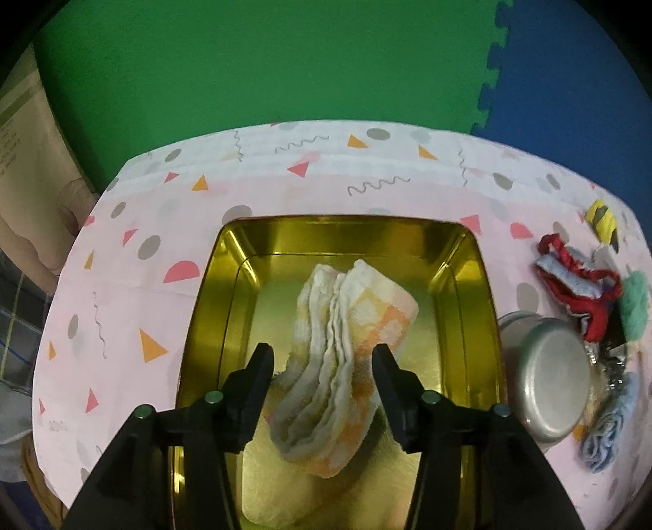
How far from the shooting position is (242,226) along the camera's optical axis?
164 millimetres

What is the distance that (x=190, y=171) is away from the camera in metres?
0.279

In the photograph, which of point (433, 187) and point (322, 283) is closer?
point (322, 283)

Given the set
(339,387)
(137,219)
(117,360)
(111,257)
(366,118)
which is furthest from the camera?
(366,118)

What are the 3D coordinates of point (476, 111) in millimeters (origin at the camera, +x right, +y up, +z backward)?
(229, 251, -253)

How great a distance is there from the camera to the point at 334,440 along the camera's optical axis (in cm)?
10.5

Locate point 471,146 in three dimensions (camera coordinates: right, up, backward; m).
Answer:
(0.209, 0.189, -0.267)

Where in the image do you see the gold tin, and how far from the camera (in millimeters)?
[485, 285], 128 millimeters

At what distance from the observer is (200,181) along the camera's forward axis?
264mm

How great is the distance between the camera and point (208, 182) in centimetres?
26.1

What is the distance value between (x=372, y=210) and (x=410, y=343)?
122mm

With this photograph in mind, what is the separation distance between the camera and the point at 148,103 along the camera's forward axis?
0.874ft

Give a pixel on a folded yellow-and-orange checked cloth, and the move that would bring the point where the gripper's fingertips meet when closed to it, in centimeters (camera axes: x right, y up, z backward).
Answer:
[351, 326], offset (1.6, 1.1, 0.3)

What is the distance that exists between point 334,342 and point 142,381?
165 mm

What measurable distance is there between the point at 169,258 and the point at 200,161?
16.2 centimetres

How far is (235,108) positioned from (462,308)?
1.269 feet

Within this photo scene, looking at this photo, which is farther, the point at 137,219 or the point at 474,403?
the point at 137,219

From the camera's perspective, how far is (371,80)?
25.0 cm

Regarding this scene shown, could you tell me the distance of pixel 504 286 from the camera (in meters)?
0.175
